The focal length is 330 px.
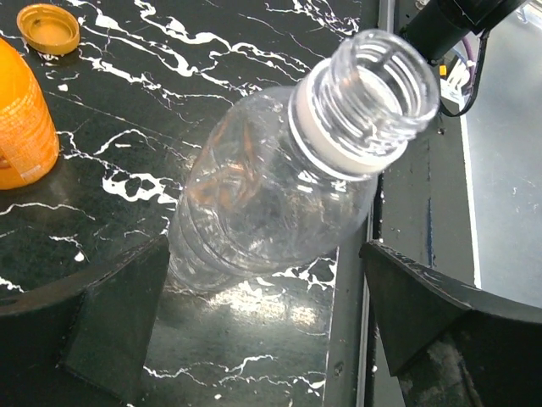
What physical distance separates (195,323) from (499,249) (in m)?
0.35

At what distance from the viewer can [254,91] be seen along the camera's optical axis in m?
0.33

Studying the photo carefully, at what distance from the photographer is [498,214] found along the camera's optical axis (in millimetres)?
396

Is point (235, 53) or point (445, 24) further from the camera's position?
point (445, 24)

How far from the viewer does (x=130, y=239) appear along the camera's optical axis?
0.24m

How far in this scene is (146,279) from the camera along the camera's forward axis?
119mm

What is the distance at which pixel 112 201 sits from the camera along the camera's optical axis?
0.24 metres

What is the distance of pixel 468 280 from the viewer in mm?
339

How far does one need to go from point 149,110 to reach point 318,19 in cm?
25.1

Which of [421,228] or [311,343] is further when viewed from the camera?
[421,228]

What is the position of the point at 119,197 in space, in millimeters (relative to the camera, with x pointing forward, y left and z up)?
(245, 113, 7)

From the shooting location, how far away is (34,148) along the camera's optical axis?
19.9cm

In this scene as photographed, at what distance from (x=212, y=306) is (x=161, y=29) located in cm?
25.9

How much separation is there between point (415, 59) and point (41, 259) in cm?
23.8

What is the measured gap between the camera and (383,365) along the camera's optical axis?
275mm

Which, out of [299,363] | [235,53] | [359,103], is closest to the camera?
[359,103]

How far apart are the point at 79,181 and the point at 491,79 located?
22.58 inches

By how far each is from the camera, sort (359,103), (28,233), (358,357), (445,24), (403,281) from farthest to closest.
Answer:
(445,24), (358,357), (28,233), (403,281), (359,103)

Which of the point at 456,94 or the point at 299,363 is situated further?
the point at 456,94

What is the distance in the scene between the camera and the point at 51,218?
223 millimetres

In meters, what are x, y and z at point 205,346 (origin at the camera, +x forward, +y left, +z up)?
(0.231, 0.047, -0.098)

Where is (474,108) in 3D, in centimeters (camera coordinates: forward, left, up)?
(45.8, -28.3, 13.8)

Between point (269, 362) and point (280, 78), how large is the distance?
0.27 m
